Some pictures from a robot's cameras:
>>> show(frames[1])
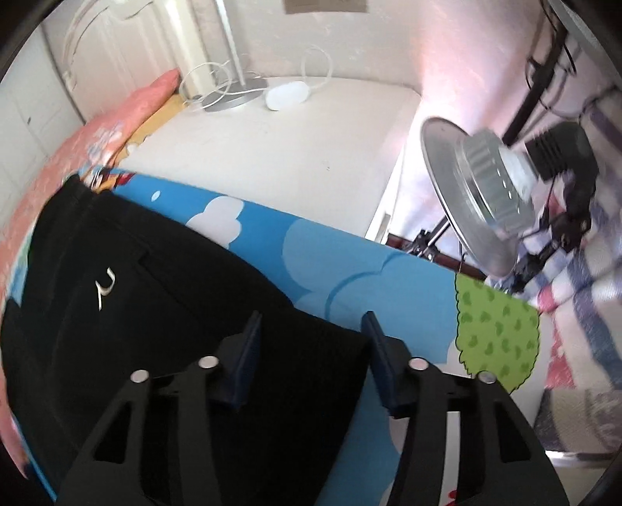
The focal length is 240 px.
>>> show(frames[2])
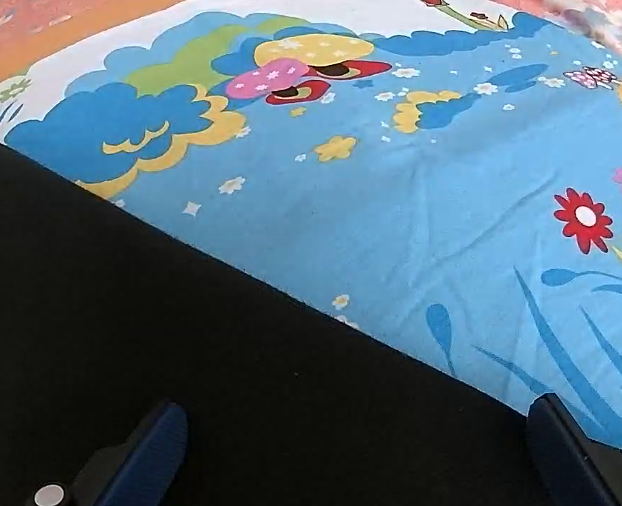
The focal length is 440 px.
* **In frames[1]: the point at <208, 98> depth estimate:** 0.405 m
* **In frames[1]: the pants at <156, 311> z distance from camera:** 0.129 m
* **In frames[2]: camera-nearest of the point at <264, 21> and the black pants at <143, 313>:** The black pants at <143, 313>
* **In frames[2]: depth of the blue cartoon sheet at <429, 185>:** 0.188 m
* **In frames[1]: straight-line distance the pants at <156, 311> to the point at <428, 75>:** 0.520 m
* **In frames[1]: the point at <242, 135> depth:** 0.304 m
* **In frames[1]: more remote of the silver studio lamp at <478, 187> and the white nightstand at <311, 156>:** The white nightstand
